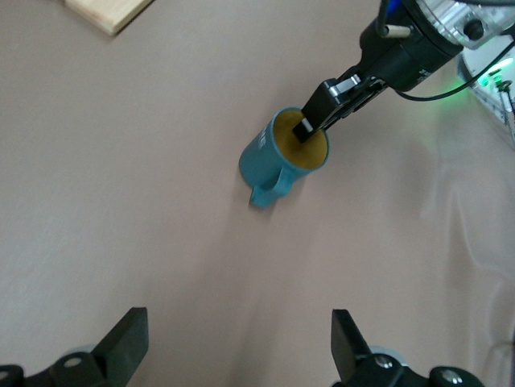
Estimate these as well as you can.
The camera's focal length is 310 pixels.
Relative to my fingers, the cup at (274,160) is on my right.
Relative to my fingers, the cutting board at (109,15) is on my left.
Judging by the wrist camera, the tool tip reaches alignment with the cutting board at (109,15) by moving up.
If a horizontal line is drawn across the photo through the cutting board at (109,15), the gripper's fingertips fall below it.
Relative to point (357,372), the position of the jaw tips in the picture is higher.
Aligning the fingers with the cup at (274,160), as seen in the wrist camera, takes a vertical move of 86 millimetres up.
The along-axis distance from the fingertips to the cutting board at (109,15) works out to 240 millimetres.
